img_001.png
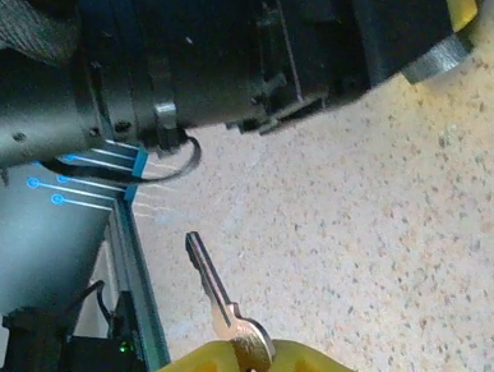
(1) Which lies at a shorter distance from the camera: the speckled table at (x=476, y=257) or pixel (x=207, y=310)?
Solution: The speckled table at (x=476, y=257).
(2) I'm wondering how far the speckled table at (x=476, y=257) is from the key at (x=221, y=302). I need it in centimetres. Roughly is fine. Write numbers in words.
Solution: Thirteen centimetres.
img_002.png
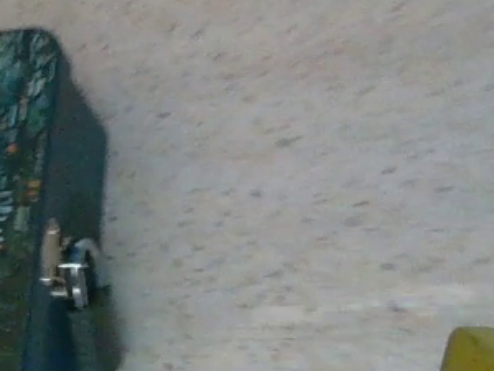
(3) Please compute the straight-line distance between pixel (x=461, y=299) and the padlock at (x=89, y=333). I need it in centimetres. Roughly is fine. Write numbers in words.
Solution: Fourteen centimetres.
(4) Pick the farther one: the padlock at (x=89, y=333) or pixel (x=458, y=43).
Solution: Pixel (x=458, y=43).
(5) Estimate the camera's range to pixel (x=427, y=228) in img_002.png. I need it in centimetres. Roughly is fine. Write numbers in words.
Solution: Twenty-seven centimetres.
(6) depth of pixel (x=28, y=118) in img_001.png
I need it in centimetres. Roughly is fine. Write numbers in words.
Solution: Fifteen centimetres.
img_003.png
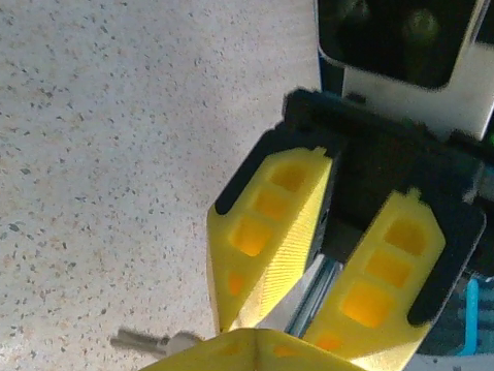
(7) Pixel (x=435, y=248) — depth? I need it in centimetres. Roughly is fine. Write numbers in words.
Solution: Eleven centimetres.
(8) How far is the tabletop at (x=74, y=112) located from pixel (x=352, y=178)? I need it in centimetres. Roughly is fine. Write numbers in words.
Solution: Fifteen centimetres.
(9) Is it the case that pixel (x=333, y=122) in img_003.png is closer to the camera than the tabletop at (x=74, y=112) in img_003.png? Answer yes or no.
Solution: Yes.
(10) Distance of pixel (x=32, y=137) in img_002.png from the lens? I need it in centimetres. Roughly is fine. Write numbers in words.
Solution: Twenty-two centimetres.
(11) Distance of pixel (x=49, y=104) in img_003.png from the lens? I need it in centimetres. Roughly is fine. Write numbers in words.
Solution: Twenty centimetres.
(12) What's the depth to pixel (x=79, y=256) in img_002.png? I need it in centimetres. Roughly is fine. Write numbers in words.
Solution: Twenty-three centimetres.
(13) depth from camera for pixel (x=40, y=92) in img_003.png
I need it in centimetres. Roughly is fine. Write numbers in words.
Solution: Nineteen centimetres.
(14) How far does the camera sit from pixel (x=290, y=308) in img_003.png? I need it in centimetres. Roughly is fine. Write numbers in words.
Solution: Fifty-two centimetres.
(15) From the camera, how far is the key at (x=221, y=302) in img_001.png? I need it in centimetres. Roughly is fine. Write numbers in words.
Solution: Ten centimetres.
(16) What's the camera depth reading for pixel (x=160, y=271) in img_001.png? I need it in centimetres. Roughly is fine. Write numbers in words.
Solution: Fifty-three centimetres.
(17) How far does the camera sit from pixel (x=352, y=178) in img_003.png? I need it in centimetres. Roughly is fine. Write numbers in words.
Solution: Fifteen centimetres.
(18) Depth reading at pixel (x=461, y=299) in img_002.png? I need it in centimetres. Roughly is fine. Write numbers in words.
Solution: Twenty-six centimetres.
